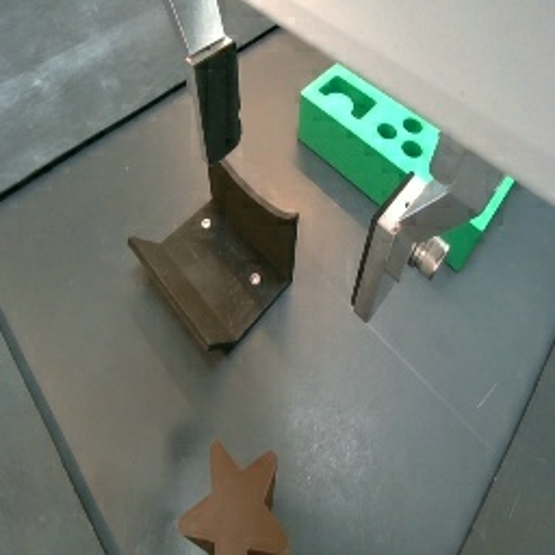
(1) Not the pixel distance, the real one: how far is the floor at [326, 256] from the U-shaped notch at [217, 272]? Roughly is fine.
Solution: ~114 mm
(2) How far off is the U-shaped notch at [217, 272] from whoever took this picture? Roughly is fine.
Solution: ~340 mm
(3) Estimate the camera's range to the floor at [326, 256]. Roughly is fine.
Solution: ~358 mm
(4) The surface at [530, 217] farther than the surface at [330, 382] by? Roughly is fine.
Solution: ~89 mm
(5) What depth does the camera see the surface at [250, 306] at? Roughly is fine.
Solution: ~323 mm
